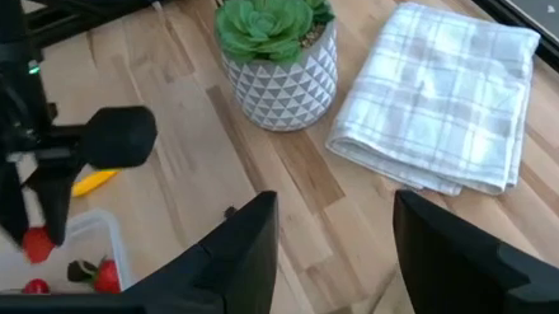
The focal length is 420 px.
1. How much should the hand move in the plane at right angles to the fingers to point right at the red berry located at (36, 244), in inches? Use signs: + is right and down.
[-8.1, +4.8]
2. tcp to the red berry located at (36, 244) along the approach axis, how far
(Unit: inches)
6.1
